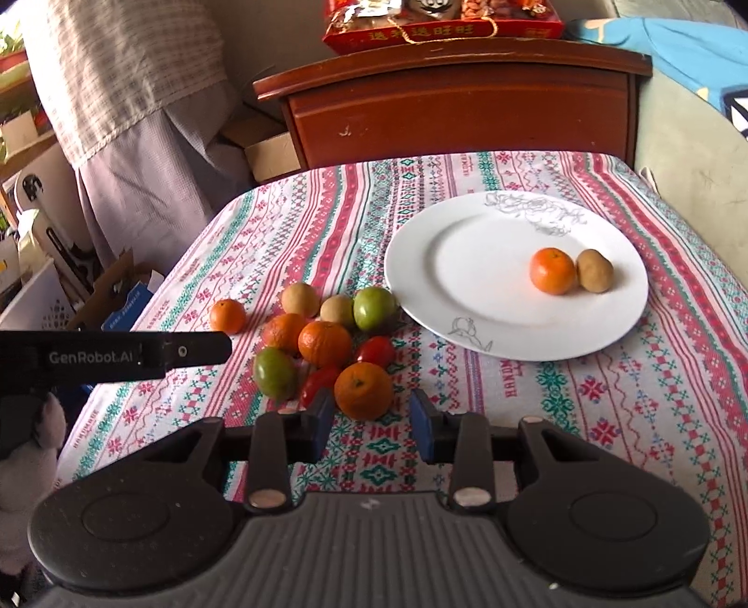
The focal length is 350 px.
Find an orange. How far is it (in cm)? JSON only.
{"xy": [364, 393], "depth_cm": 17.6}
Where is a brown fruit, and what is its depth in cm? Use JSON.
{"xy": [593, 269], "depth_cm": 20.3}
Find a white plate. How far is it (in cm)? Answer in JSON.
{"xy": [458, 260], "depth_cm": 26.7}
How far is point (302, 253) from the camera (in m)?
0.32
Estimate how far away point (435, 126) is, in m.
0.37
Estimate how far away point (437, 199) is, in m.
0.35
